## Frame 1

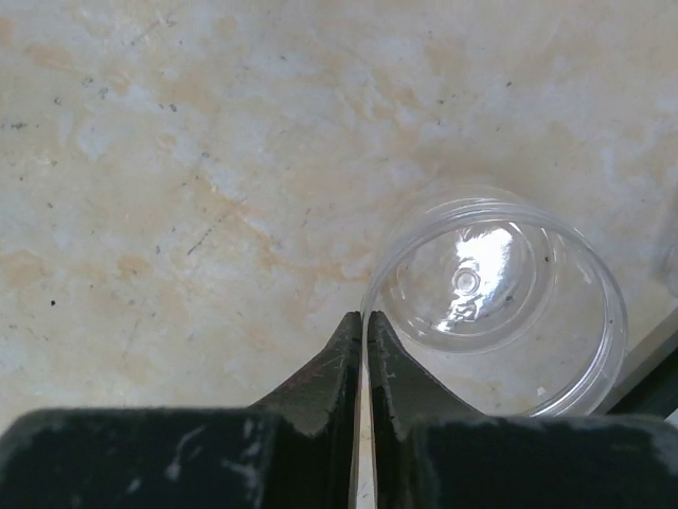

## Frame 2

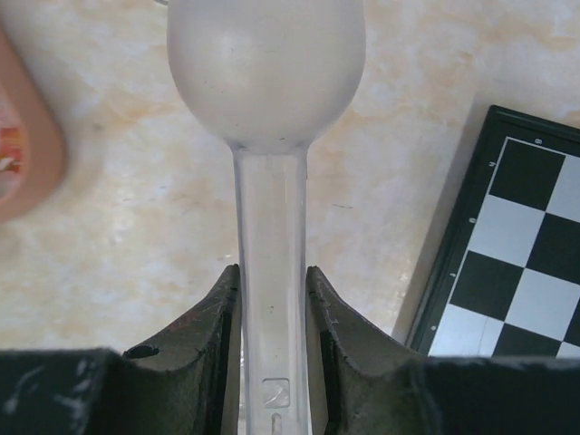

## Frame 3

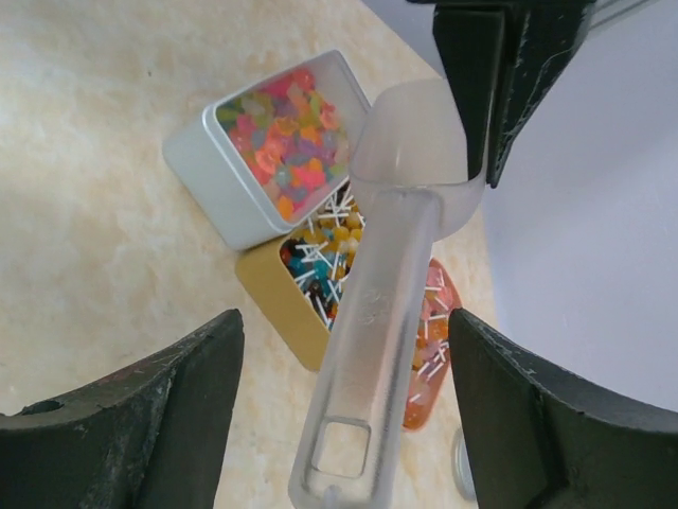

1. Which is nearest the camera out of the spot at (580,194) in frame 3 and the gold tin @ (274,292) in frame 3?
gold tin @ (274,292) in frame 3
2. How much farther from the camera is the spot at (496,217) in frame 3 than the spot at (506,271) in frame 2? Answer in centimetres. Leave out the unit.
50.1
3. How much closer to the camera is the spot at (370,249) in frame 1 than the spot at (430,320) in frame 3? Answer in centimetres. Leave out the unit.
26.3
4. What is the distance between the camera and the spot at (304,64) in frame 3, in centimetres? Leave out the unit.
39.7
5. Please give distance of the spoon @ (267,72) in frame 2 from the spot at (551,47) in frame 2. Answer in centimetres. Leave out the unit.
23.4
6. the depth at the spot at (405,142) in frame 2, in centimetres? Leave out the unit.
26.3
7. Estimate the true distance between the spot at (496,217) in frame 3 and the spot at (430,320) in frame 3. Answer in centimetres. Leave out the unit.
34.4
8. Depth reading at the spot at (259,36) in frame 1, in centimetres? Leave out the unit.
18.6
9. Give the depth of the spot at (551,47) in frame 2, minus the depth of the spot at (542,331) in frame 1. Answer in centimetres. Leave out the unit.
4.3
